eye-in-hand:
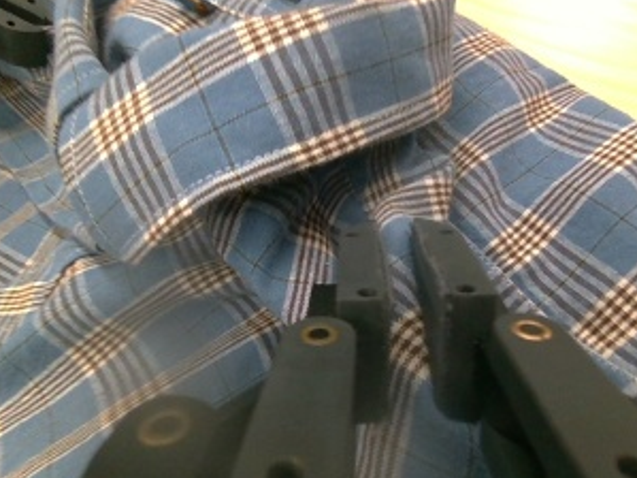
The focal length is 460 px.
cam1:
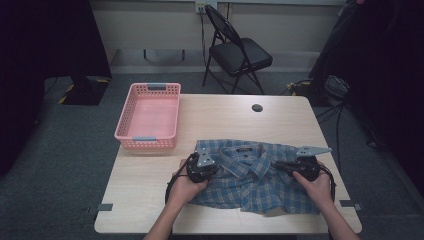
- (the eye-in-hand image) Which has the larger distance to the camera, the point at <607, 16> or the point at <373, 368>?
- the point at <607, 16>
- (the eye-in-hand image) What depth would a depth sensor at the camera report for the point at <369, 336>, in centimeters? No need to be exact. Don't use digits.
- eight centimetres
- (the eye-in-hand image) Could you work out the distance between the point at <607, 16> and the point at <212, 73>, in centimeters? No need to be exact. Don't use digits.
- twenty centimetres
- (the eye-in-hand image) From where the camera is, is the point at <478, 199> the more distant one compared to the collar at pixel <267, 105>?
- yes
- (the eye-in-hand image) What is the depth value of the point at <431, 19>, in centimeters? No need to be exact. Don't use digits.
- twelve centimetres
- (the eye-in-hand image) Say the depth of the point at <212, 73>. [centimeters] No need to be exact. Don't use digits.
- ten centimetres
